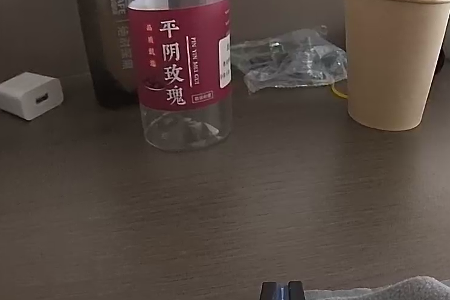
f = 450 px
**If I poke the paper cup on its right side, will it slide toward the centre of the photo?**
Yes

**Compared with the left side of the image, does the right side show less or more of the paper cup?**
More

